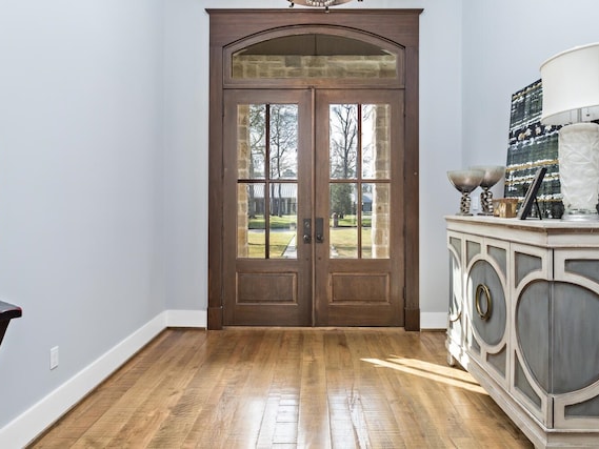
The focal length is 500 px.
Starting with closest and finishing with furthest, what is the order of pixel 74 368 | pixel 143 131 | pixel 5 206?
pixel 5 206, pixel 74 368, pixel 143 131

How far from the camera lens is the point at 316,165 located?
463 centimetres

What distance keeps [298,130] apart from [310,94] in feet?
1.17

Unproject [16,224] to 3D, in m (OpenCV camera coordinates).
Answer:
(-1.29, 0.00, 2.30)

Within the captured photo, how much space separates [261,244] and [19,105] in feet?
8.60

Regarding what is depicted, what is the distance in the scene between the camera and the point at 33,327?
2458 millimetres

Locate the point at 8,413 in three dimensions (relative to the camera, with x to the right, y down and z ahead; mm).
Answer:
(-1297, 847, 2259)

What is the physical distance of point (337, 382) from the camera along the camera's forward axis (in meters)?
3.18

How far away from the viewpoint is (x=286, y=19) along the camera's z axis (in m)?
4.60

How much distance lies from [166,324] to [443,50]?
3.59 meters

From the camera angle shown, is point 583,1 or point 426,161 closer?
point 583,1

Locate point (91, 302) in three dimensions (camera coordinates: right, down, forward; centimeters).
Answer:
(-128, 48, 310)

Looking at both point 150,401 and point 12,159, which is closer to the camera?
point 12,159

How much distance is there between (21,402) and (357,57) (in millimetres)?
3789

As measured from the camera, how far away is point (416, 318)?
4534 millimetres

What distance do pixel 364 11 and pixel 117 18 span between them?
7.30ft

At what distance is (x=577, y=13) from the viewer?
101 inches

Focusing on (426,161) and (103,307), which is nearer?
(103,307)

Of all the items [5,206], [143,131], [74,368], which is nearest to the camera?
[5,206]

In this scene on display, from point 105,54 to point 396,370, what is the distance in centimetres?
288

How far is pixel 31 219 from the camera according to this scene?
242 centimetres

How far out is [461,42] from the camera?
4.53 meters

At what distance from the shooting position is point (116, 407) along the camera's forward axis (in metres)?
2.83
